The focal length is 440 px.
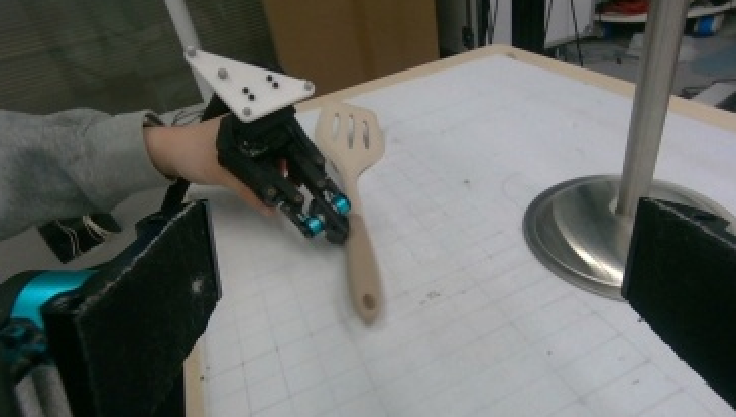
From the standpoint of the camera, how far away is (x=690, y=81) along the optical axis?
2.001 m

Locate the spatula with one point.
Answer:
(353, 174)

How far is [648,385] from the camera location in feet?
0.747

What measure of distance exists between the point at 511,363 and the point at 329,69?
1984 mm

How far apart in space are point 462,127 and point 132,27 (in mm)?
2537

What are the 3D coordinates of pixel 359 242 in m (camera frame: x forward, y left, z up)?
(0.340, 0.006, -0.026)

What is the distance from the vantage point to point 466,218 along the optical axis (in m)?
0.371

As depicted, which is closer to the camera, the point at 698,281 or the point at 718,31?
the point at 698,281

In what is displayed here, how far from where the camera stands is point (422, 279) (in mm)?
321

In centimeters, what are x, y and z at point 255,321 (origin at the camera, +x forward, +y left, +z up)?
(31.6, 8.1, -8.1)

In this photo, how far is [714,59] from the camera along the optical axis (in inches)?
84.45

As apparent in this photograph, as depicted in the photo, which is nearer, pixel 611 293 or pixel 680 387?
pixel 680 387

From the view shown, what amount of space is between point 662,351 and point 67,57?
294.8cm

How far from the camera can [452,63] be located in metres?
0.708

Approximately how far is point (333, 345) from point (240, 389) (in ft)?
0.203

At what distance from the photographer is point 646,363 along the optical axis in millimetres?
238

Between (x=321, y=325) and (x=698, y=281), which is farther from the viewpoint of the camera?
(x=321, y=325)

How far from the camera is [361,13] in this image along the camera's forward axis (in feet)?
6.500
